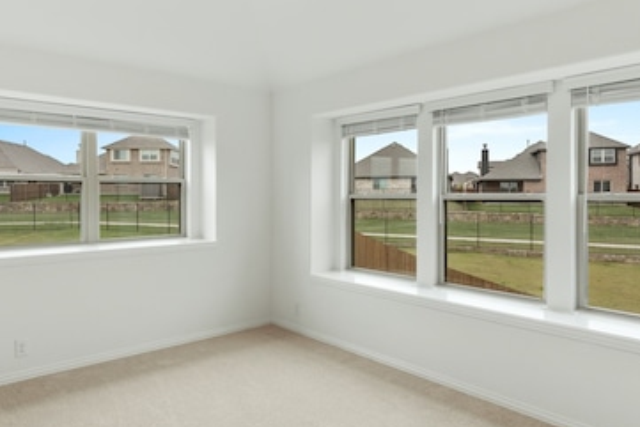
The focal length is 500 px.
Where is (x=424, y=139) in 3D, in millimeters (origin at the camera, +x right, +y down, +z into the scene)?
(820, -595, 3942)

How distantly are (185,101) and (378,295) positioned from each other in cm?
231

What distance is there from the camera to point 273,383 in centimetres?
357

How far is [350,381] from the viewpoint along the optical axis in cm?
360

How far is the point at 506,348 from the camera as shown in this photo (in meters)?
3.21

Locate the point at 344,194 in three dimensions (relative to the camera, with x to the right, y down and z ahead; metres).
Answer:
(0.23, -0.20, 4.73)

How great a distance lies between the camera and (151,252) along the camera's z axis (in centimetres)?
418

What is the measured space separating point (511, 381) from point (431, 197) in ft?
4.67

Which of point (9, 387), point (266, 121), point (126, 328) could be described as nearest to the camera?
point (9, 387)

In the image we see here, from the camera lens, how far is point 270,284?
16.6 feet

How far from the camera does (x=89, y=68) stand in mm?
3712

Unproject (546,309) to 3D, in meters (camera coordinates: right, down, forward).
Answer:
(1.43, 0.59, 3.26)

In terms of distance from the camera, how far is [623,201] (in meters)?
3.02

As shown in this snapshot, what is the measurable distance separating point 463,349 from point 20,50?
144 inches

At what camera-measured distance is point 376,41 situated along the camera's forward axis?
144 inches

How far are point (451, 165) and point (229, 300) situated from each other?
7.68 feet

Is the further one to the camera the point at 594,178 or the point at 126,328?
the point at 126,328

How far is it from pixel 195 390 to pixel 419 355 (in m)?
1.57

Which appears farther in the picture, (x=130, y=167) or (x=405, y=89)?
(x=130, y=167)

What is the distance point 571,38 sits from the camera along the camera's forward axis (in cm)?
280

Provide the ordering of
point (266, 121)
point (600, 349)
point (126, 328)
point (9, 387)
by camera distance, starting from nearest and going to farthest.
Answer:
point (600, 349) → point (9, 387) → point (126, 328) → point (266, 121)

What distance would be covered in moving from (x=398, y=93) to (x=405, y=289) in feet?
4.95

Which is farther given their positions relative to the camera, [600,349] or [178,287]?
[178,287]
